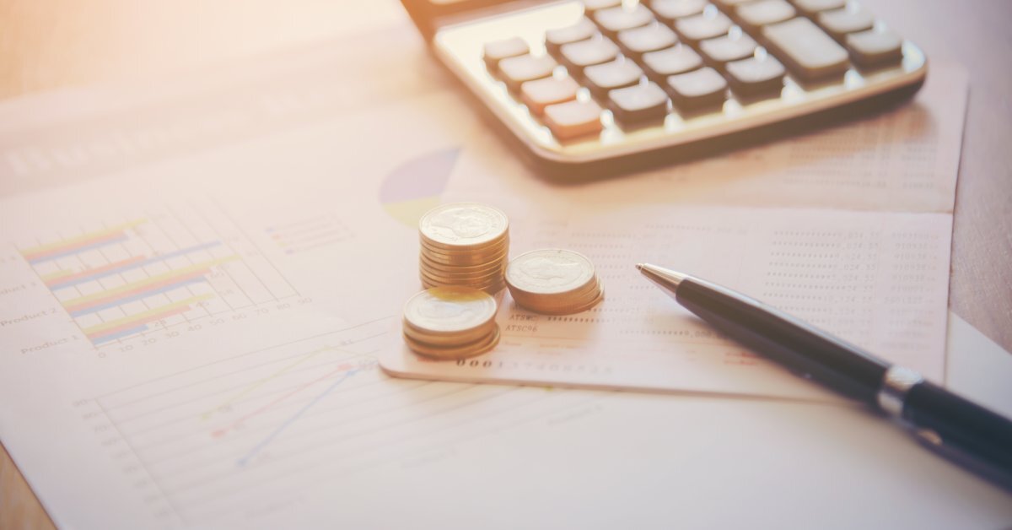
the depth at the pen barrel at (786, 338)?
About 38cm
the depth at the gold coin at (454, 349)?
About 39cm
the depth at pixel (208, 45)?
About 57cm
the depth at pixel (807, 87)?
About 48cm
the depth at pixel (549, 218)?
About 45cm
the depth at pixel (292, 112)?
About 51cm
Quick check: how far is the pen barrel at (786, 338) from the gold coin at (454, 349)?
About 9cm
